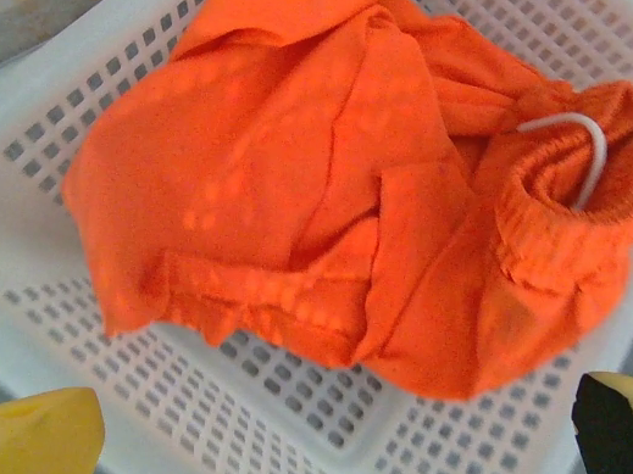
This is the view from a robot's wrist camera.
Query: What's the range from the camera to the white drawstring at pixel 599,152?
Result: The camera is 22.1 cm from the white drawstring at pixel 599,152.
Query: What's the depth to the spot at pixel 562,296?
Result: I'd say 20.9 cm.
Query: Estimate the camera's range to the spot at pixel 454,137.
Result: Around 31.1 cm.
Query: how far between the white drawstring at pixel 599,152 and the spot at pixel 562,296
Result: About 7.2 cm, straight-line.
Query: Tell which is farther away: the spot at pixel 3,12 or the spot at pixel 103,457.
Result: The spot at pixel 3,12 is more distant.
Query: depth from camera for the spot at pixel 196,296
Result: Close to 23.7 cm.
